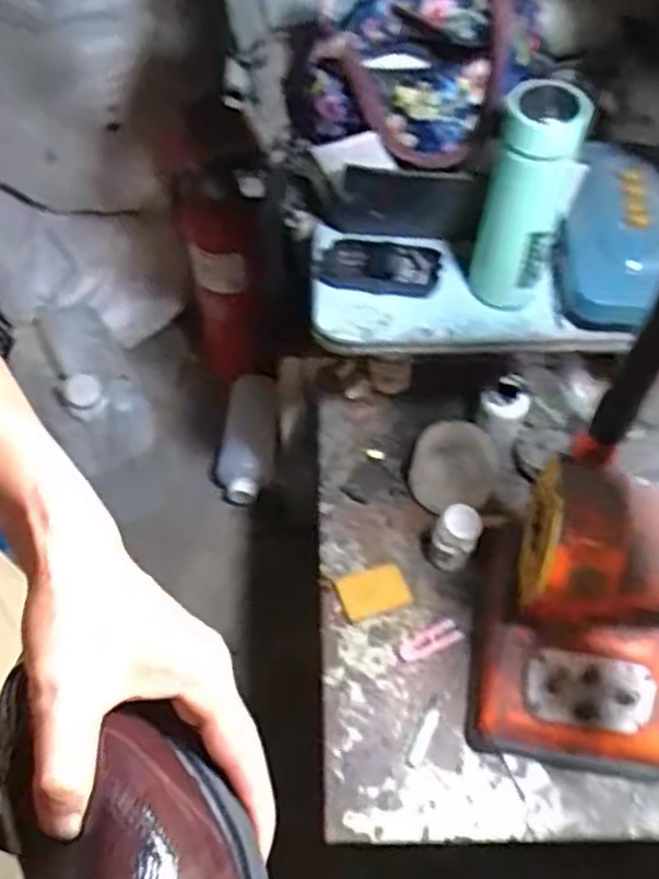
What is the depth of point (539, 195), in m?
0.694
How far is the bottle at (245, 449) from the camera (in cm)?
131.1
